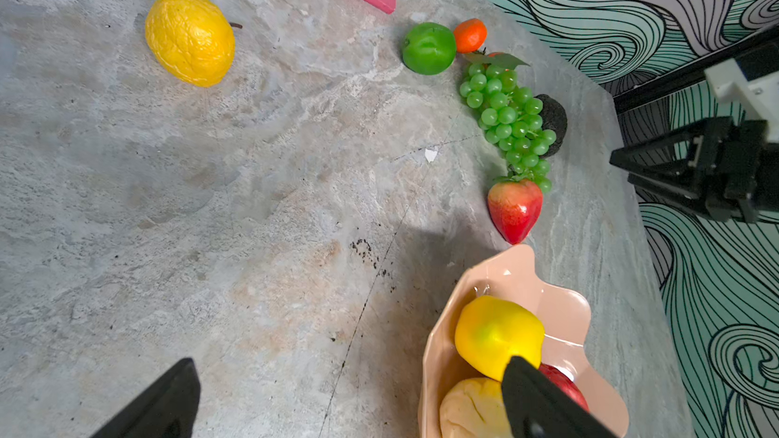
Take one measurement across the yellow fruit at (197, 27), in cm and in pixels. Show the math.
Real size ≈ 5.1 cm
Opposite edges: (165, 67), (216, 6)
Size in the image = √((216 − 165)² + (67 − 6)²) = 80 px
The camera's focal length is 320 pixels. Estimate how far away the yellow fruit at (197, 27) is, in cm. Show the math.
Distance from the camera = focal length × real size ÷ size in the image = 320 × 5.1 ÷ 80 = 20.4 cm
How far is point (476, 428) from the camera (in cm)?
21.9
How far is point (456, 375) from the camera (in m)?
0.278
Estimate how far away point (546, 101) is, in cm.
42.7
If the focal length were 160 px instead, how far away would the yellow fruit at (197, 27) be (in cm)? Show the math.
Distance from the camera = focal length × real size ÷ size in the image = 160 × 5.1 ÷ 80 = 10.2 cm
